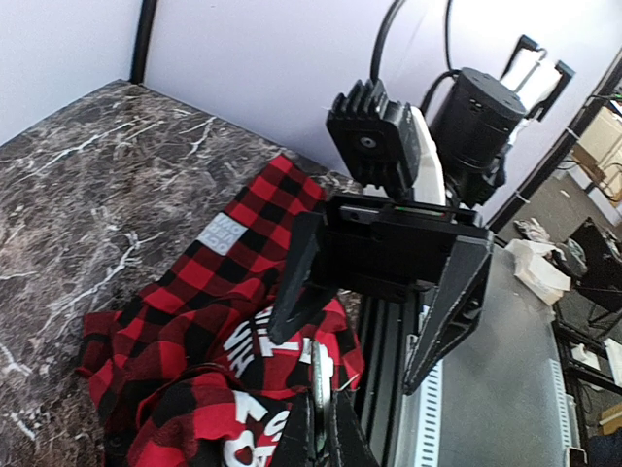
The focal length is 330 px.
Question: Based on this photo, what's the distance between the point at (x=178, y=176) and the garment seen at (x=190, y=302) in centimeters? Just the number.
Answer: 24.8

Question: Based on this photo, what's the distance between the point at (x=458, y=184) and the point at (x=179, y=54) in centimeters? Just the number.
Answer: 74.9

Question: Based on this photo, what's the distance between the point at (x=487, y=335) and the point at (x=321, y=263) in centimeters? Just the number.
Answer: 51.5

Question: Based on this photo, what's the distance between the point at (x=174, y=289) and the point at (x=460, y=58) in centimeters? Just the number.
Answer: 64.4

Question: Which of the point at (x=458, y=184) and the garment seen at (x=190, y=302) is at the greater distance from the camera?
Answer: garment seen at (x=190, y=302)

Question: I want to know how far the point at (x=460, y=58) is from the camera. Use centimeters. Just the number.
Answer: 54.8

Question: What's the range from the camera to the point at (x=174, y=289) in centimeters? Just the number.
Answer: 39.4

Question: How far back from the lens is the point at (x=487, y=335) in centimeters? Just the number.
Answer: 55.4

